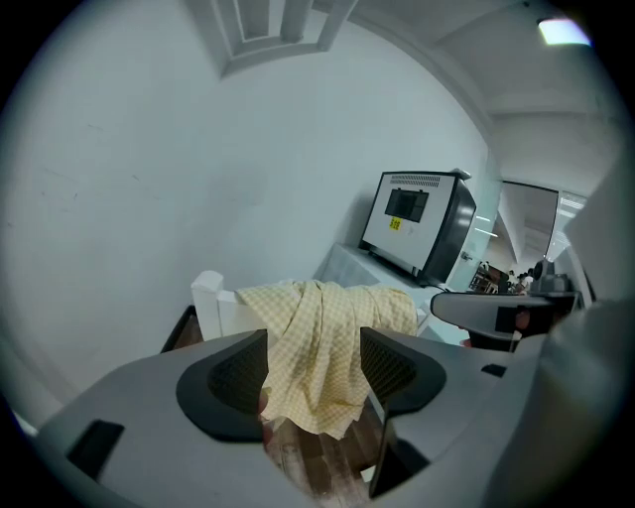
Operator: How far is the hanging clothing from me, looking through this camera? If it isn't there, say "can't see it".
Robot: 14 cm.
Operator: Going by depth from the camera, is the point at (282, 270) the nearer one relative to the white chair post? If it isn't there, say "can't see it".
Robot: No.
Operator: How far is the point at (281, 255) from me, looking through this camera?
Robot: 92 cm.
